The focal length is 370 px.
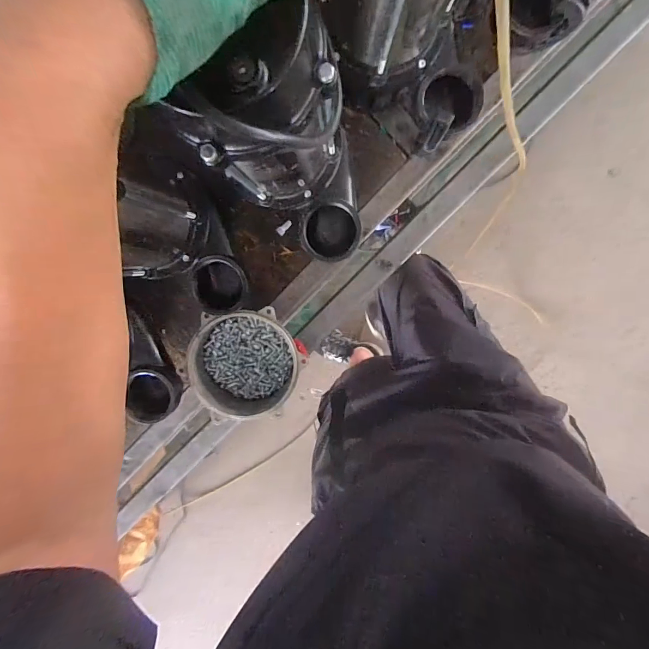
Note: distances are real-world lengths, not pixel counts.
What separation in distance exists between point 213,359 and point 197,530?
4.302ft

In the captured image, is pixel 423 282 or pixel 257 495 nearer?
pixel 423 282

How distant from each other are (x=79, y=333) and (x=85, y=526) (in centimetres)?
11.9

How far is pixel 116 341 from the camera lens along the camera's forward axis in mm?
199

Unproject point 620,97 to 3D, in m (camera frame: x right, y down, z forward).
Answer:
(0.885, -0.678, 1.116)

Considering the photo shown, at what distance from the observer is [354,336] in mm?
1420

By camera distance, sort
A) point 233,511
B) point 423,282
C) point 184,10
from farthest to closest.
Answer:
point 233,511
point 423,282
point 184,10

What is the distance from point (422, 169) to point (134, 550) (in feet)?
5.194

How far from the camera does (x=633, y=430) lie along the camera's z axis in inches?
58.37

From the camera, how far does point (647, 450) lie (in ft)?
4.783

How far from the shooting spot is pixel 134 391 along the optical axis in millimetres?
529

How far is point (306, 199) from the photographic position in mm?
454

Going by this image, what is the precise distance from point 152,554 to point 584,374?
189.8 centimetres

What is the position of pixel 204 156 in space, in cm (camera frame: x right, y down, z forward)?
(-8.2, -11.4, 25.4)

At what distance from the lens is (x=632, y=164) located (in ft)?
3.900

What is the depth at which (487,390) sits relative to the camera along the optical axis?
0.509 meters

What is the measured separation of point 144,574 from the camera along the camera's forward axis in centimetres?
144.4

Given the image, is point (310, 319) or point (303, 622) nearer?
point (303, 622)

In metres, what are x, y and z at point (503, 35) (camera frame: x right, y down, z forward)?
(0.141, -0.228, 0.294)

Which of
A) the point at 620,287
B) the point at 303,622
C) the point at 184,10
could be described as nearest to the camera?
the point at 184,10

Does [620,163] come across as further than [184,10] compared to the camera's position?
Yes

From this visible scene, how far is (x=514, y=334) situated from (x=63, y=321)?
5.757 ft

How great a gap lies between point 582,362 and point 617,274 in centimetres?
39.6
